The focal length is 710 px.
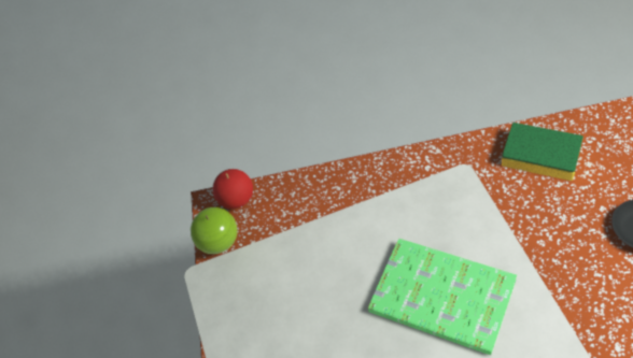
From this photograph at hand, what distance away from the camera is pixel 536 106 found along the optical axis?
2163mm

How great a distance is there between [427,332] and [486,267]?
12.7cm

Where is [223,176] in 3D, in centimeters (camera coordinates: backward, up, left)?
(-111.8, 0.3, 14.7)

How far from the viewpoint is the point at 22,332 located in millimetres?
1975

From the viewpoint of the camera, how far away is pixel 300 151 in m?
2.199

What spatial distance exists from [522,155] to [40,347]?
4.784 ft

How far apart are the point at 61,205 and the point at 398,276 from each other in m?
1.505

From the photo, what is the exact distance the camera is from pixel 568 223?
105.0cm

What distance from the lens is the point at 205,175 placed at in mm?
2199

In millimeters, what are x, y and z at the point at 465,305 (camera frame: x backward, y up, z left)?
(-984, -176, -206)

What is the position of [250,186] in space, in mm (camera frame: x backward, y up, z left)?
(-1125, -12, 105)

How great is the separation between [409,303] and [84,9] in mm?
2211

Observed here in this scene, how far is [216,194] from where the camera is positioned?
43.98 inches

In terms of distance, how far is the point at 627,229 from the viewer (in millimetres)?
1026

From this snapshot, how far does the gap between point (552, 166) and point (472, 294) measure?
9.57 inches

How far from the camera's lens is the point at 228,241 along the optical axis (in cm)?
107.3

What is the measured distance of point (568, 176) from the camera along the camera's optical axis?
1082 mm

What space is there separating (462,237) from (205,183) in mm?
1255
